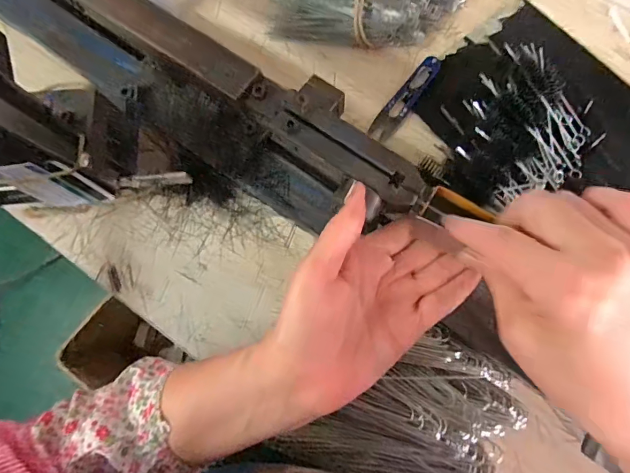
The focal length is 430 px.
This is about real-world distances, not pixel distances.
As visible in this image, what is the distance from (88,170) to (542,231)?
322 millimetres

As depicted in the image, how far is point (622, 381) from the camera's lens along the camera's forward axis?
17.0 cm

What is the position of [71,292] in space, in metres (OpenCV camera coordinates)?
(-0.676, 0.152, 1.290)

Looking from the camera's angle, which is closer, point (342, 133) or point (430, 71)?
point (342, 133)

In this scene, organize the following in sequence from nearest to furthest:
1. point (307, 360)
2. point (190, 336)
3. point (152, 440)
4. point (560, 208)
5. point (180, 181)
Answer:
point (560, 208) < point (307, 360) < point (152, 440) < point (180, 181) < point (190, 336)

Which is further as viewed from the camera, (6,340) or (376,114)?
(6,340)

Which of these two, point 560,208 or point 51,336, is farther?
point 51,336

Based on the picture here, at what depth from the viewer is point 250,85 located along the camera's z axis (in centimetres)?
30.4

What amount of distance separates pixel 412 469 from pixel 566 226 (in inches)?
10.78

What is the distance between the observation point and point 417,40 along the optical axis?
1.475ft

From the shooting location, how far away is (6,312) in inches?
46.29

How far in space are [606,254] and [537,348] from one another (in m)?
0.052

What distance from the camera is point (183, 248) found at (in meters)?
0.454

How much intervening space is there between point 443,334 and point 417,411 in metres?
0.069

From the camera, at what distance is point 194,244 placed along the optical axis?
0.454 m

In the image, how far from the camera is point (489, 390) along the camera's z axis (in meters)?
0.364

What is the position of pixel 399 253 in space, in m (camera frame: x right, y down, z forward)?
(0.057, 0.011, 0.279)

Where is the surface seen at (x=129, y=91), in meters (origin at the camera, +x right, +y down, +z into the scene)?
(-0.176, -0.140, 0.416)

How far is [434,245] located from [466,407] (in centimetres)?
15.6

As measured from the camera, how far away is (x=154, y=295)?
0.449 m

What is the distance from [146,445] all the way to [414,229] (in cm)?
20.9

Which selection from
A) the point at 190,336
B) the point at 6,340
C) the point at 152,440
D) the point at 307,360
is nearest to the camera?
the point at 307,360

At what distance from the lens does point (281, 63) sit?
475 mm
